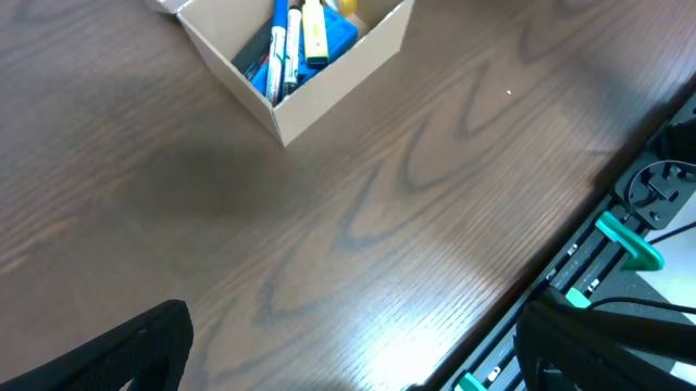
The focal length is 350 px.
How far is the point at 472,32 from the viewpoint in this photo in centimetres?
45.5

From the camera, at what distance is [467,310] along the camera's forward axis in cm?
37.7

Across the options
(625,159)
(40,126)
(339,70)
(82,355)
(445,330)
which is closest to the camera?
(82,355)

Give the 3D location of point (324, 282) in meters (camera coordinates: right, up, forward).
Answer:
(-0.028, -0.093, 0.376)

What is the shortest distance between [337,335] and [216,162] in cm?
23.1

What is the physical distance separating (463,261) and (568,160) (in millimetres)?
182

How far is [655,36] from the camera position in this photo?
468 mm

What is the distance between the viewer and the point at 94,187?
0.386 meters

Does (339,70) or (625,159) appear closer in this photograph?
(339,70)

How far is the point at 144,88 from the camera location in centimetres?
41.4

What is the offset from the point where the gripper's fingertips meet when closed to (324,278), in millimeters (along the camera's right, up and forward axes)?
(-27, -54, 282)

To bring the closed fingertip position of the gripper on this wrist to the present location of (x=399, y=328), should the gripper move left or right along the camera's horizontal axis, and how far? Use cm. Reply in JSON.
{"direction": "right", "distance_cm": 5.2}

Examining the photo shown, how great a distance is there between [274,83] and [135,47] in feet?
0.628

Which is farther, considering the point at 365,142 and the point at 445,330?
the point at 365,142

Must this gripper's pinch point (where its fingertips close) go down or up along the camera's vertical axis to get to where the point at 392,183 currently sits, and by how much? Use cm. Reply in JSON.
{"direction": "up", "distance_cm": 4.9}

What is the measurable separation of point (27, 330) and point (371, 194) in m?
0.376

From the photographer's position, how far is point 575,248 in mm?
380

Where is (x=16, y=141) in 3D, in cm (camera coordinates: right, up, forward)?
(-37.5, 6.1, 39.3)

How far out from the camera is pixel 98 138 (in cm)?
39.8

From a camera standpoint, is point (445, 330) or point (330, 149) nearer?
point (445, 330)

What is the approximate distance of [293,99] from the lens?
1.044 ft

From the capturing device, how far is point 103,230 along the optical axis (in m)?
0.376

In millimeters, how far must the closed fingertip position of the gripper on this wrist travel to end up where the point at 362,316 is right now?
291

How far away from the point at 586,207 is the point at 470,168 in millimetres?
144

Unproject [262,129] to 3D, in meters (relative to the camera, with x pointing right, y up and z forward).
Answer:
(-0.102, 0.077, 0.410)

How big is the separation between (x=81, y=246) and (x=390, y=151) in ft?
1.155

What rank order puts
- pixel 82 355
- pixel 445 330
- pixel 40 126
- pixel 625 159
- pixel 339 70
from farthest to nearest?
pixel 625 159 → pixel 40 126 → pixel 445 330 → pixel 339 70 → pixel 82 355
